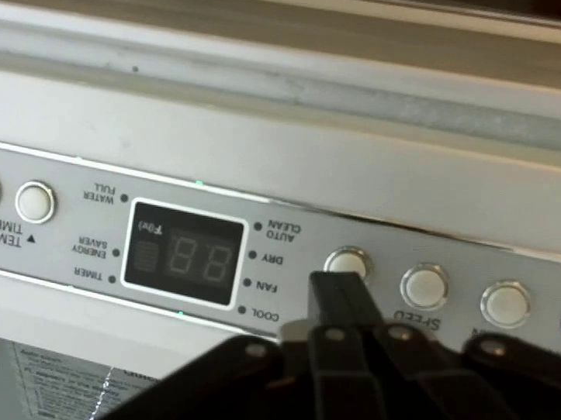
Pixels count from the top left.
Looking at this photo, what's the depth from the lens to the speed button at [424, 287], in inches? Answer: 7.4
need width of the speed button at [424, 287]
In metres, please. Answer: 0.016
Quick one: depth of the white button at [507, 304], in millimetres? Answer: 184
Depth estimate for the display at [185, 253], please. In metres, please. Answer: 0.202
